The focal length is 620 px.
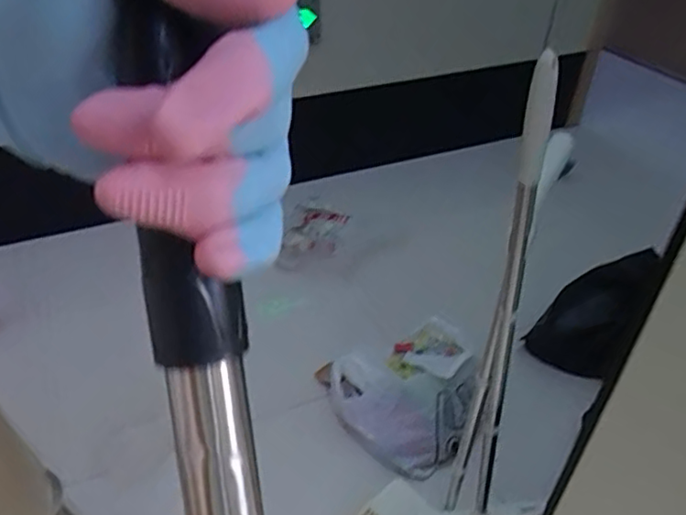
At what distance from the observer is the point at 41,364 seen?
140.7 cm

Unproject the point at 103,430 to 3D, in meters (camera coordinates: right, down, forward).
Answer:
(-0.530, 0.383, 1.373)

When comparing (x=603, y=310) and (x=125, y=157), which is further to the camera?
(x=603, y=310)

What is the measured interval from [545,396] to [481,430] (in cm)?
68.2

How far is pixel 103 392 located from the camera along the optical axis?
1.412 metres

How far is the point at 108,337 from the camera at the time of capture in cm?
147.3

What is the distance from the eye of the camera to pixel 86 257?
1.539 m

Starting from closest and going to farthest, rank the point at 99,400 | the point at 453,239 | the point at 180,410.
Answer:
the point at 180,410 → the point at 99,400 → the point at 453,239

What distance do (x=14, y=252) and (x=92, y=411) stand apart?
1.472 ft

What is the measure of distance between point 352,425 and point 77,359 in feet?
2.174

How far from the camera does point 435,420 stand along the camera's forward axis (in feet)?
4.072

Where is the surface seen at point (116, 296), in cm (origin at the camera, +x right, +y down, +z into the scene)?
(-55.2, 9.5, 151.3)

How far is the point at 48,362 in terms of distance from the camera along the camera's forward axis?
4.634 ft

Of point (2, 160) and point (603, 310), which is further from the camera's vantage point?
point (2, 160)

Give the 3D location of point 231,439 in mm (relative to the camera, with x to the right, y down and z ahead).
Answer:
(-35, 58, 197)

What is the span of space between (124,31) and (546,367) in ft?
4.786

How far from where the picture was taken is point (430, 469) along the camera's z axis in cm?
121.3

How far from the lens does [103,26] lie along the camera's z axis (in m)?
0.175

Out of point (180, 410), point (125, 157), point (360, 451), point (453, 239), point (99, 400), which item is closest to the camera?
point (125, 157)

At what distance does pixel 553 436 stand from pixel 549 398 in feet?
0.289

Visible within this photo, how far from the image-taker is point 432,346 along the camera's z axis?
1346mm

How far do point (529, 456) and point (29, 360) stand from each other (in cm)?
116.5

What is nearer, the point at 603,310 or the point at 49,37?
the point at 49,37
